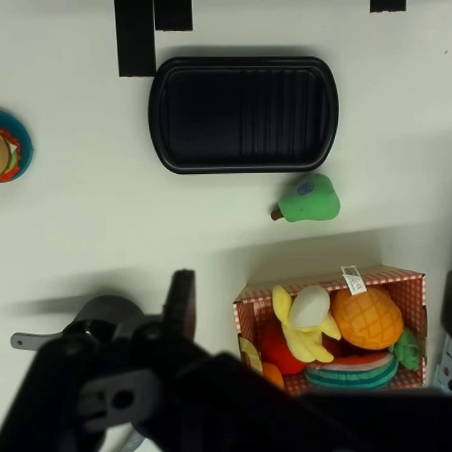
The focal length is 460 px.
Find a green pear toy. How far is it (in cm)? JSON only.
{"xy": [308, 199], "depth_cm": 63.6}
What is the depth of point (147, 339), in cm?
11.3
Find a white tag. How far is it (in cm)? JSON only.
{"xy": [354, 279], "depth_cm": 61.4}
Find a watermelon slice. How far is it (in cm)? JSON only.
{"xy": [352, 373], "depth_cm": 64.8}
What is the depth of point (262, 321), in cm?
72.9
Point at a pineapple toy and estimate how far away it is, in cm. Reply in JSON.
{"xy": [368, 316], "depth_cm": 61.6}
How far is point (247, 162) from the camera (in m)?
0.649
